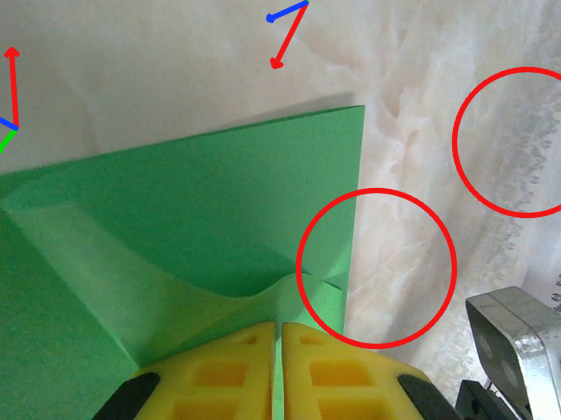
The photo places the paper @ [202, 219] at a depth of 0.067 m.
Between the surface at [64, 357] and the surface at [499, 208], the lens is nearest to the surface at [64, 357].
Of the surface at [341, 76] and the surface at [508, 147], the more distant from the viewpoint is the surface at [508, 147].
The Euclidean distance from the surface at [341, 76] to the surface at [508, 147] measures 0.194 m.
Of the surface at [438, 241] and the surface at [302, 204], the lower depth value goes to the surface at [302, 204].
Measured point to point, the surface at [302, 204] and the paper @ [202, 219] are 0.029 m apart.
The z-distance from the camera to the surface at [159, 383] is 0.061 m.
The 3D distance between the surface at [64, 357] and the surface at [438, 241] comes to 0.168 m.
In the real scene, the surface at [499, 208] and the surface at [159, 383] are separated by 0.274 m, point to point.
